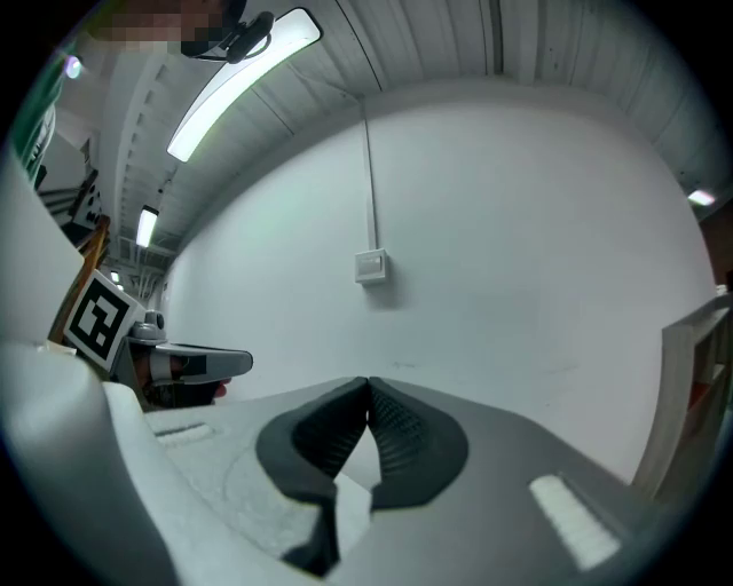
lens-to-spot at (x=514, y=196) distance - 387mm
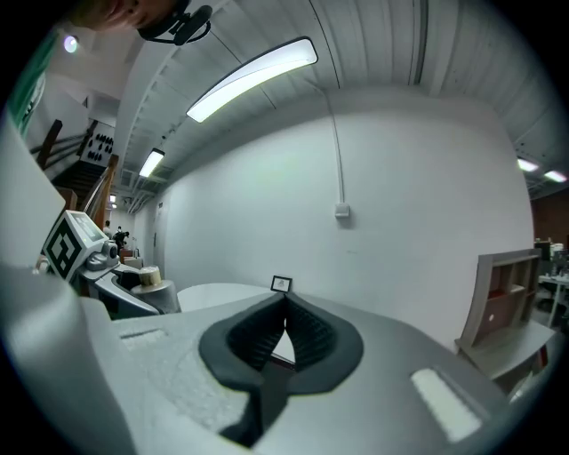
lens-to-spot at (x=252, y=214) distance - 1139mm
